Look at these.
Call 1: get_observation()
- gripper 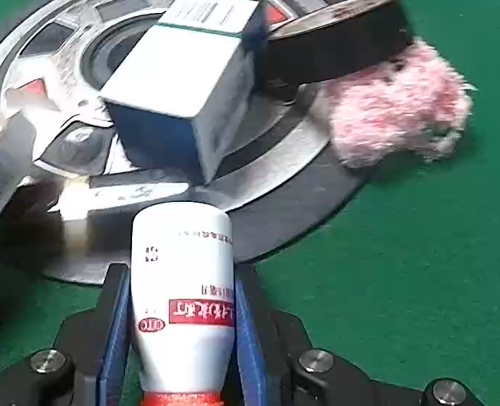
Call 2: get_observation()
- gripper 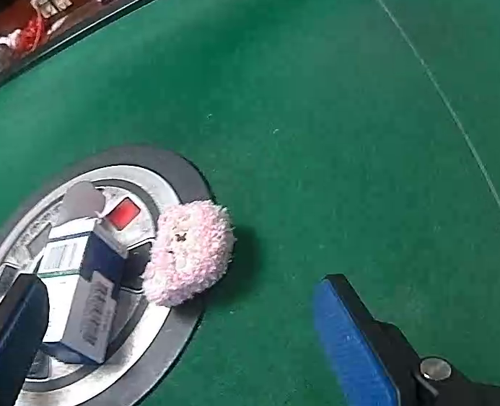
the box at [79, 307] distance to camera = 8.3 inches
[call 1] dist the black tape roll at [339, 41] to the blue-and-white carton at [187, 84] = 2.1 inches
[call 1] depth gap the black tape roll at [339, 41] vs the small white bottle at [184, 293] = 1.6 inches
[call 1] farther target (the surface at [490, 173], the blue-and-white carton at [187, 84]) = the surface at [490, 173]
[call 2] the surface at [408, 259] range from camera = 7.6 inches
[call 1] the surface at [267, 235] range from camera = 5.7 inches
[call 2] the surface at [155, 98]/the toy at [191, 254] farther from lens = the surface at [155, 98]
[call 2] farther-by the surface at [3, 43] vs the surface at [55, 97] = 58.4 inches
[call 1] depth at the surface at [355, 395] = 2.9 inches
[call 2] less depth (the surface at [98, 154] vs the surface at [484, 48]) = the surface at [484, 48]
